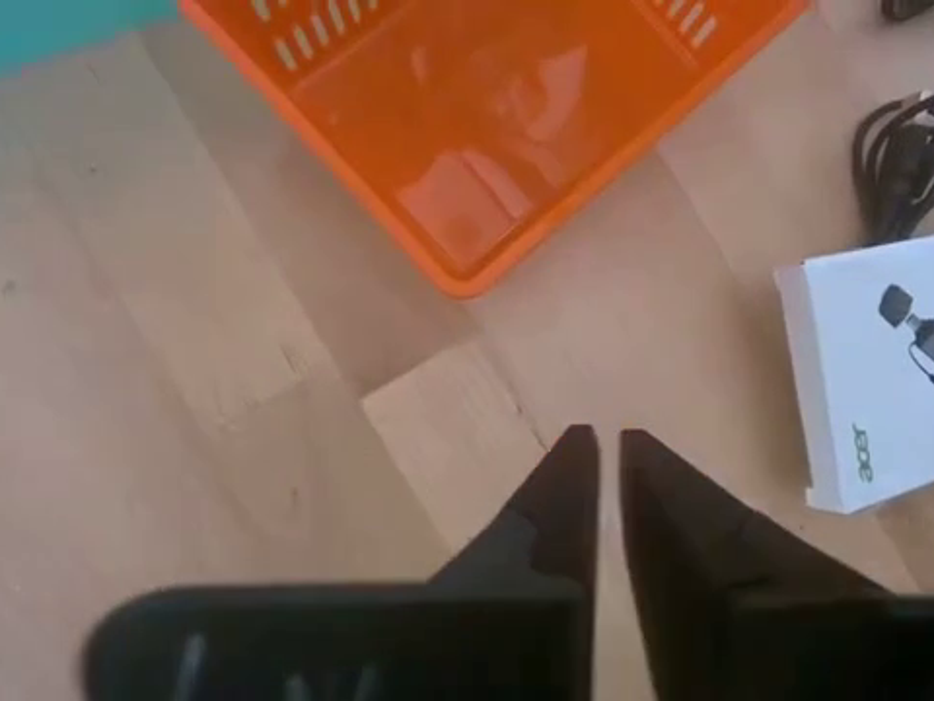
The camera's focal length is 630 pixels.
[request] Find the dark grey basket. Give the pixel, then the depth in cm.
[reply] dark grey basket not found
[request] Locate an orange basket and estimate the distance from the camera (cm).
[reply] (493, 98), 23.2 centimetres
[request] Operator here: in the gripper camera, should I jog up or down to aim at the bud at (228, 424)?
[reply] not visible
